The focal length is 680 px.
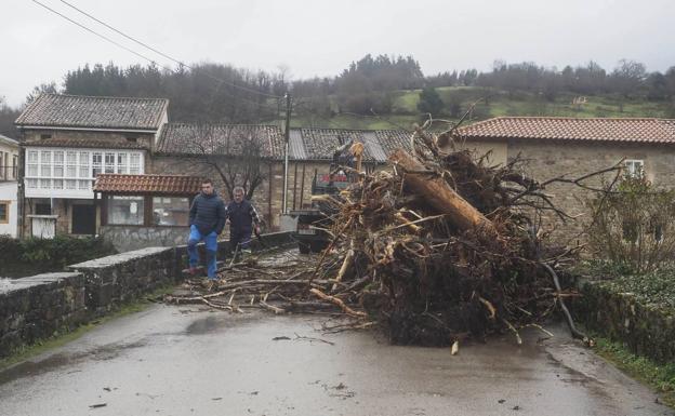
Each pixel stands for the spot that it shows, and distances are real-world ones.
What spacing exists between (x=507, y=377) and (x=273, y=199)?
37.6 metres

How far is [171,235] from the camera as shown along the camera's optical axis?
29641 millimetres

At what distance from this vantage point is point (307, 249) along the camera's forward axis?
1686 centimetres

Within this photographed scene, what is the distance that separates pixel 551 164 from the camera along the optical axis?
28.9 metres

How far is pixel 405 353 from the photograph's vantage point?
651 cm

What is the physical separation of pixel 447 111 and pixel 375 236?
62.1 meters

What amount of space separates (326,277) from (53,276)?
3.72m

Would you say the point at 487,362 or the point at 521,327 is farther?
the point at 521,327

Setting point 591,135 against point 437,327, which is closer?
point 437,327

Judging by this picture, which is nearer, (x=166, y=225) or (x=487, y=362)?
(x=487, y=362)

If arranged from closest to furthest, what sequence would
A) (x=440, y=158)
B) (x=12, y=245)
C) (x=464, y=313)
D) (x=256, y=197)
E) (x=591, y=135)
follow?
1. (x=464, y=313)
2. (x=440, y=158)
3. (x=591, y=135)
4. (x=12, y=245)
5. (x=256, y=197)

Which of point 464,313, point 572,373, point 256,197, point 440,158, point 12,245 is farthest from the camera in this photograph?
point 256,197

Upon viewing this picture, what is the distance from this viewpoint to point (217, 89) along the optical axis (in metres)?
47.0

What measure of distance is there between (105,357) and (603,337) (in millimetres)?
5020

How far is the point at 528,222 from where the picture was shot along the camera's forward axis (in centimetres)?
898

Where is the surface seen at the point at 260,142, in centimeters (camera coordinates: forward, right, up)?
(4316, -490, 418)

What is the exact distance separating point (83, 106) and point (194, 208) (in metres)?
37.4

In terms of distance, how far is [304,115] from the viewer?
2272 inches

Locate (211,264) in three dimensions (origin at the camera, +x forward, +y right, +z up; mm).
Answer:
(11383, -2108, -941)

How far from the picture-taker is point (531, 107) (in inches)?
2506

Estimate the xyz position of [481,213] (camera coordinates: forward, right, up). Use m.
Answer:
(8.83, 1.87, -0.07)

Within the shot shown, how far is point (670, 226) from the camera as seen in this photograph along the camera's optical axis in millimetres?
8531

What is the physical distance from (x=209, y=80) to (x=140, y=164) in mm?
7737
